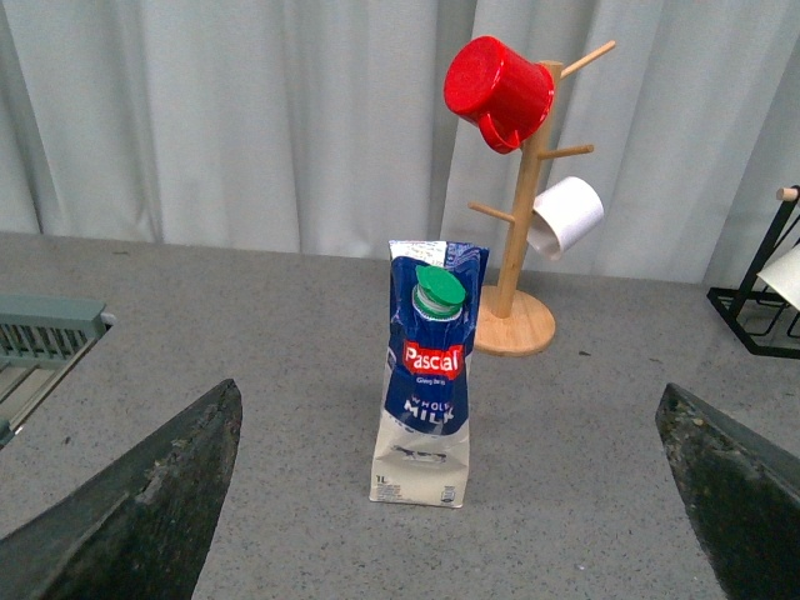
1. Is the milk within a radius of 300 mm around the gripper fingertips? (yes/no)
yes
